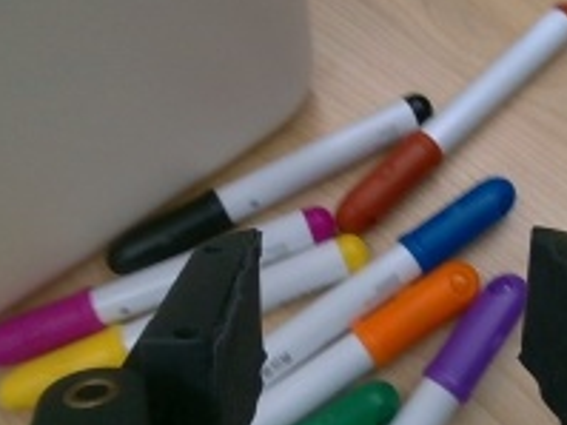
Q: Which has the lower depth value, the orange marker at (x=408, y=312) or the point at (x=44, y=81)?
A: The point at (x=44, y=81).
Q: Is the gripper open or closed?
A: The gripper is open, with a wide gap between its two dark jaws.
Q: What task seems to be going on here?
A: Picking up markers from a table
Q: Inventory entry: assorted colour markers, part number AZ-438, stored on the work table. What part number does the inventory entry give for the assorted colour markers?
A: AZ-438
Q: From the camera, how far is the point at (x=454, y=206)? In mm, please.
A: Approx. 218 millimeters.
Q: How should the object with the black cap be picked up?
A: Grip it gently around the middle of its white barrel so it doesn't roll away.
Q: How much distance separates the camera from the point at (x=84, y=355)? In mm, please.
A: Approx. 213 millimeters.
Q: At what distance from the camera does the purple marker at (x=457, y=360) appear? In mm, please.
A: Approx. 195 millimeters.
